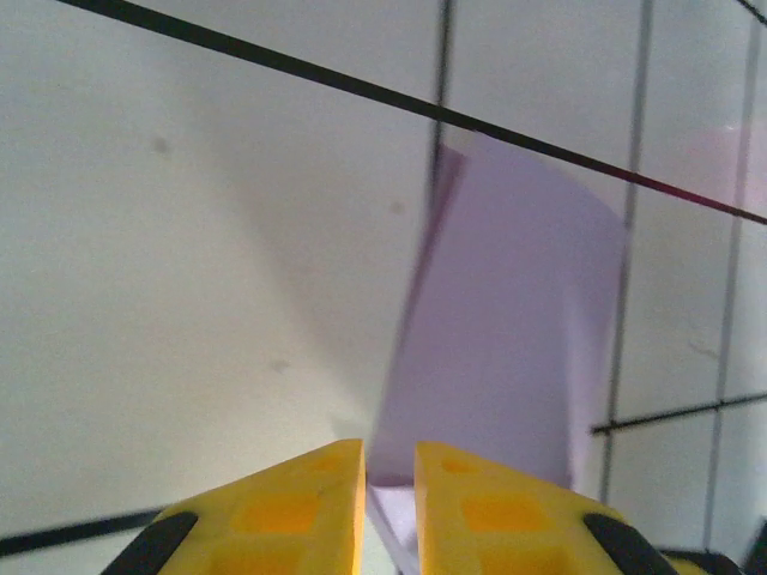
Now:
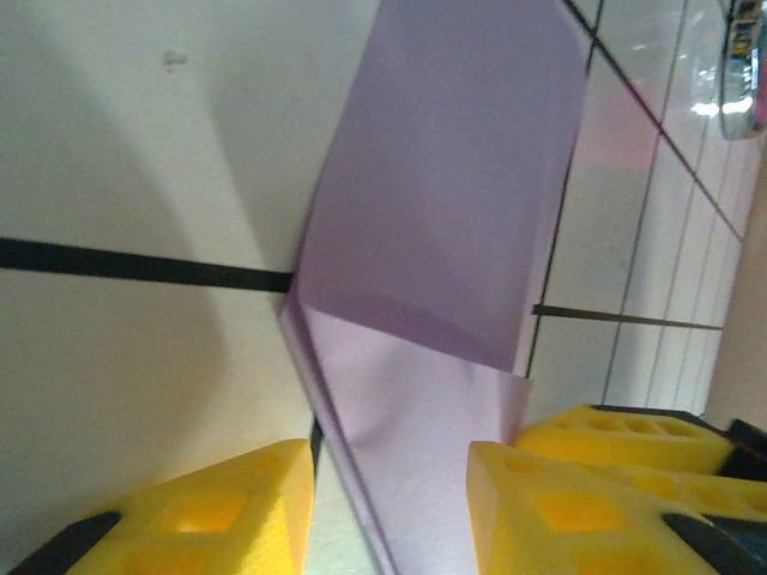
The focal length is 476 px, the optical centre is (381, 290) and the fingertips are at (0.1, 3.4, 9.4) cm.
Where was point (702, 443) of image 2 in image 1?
out of view
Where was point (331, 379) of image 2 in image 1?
[404, 541]
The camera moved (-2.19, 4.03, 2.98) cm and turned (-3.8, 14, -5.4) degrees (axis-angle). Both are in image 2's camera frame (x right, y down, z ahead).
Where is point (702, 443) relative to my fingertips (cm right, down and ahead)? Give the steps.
Same point in image 1: out of view, so can't triangulate
Depth by eye ≈ 13.9 cm
Right of the camera ≈ 9.5 cm
Down from the camera ≈ 4.6 cm
Offset = (right, down, depth) - fingertips = (9.5, 4.6, 13.9) - (0.1, 3.4, 9.4) = (9.4, 1.2, 4.5) cm
Between the fingers? no
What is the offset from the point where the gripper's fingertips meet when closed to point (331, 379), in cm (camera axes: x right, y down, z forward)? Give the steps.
Same point in image 1: (404, 541)
Lens distortion: small
Without the rotation = (404, 541) rotated by (3.8, -14, 5.4) degrees = (265, 503)
Disparity in y = 503 - 379 = 124 px
Pixels from centre = 503 - 290 = 213 px
Depth = (focal length · move down - pixels from centre · move ahead) / disparity = (476 · 4.03 - 213 · 2.98) / 124 = (1918.28 - 634.74) / 124 = 1283.54 / 124 = 10.4 cm
Right of the camera = (x - centre x) · depth / focal length = (331 - 381) · 10.4 / 476 = -1.1 cm
Down from the camera = (y - centre y) · depth / focal length = (379 - 290) · 10.4 / 476 = 1.9 cm
Offset = (right, down, depth) - fingertips = (-1.1, 1.9, 10.4) - (0.1, 3.4, 9.4) = (-1.2, -1.5, 1.0) cm
Between the fingers? maybe
